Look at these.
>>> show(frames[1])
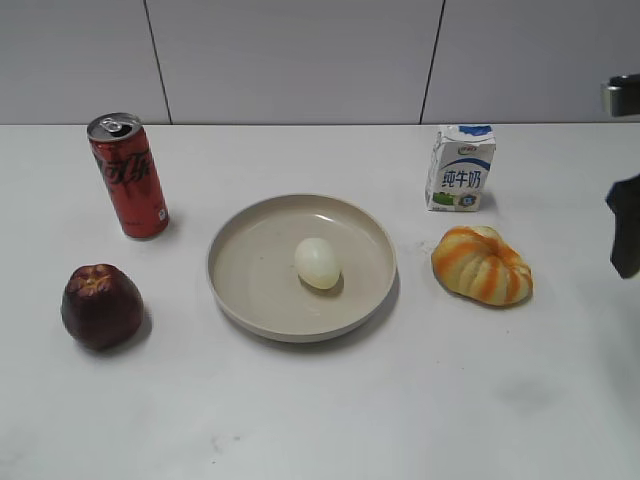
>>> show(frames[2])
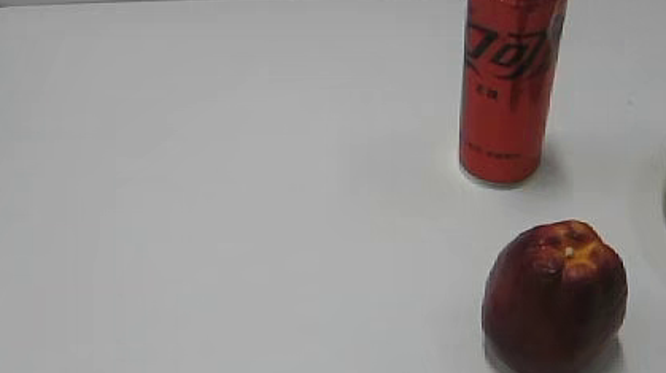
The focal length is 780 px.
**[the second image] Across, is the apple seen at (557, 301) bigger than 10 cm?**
no

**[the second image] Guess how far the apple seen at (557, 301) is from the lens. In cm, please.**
33.4 cm

